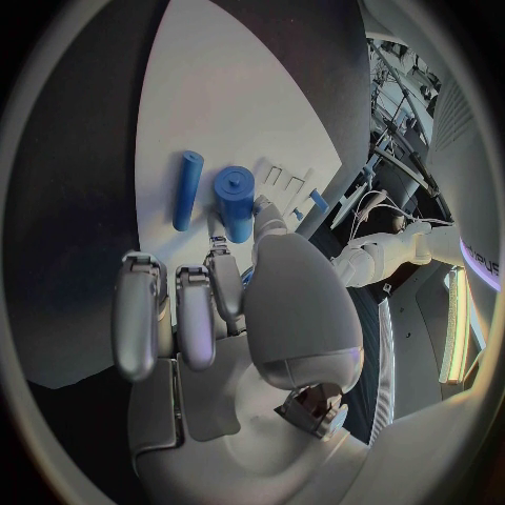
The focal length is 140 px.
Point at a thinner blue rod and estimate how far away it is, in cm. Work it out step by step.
Location: (186, 188)
Edges: (180, 231), (194, 152)
Span in the image = sqrt((194 - 180)**2 + (231 - 152)**2) = 80 px
Actual span ~ 4.8 cm
Depth = focal length * actual span / span in the image = 140 * 4.8 / 80 = 8.4 cm
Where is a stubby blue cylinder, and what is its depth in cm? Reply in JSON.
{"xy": [235, 199], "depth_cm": 10.3}
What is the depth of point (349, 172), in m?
0.386
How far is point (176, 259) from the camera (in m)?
0.146
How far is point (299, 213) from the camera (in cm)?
25.5
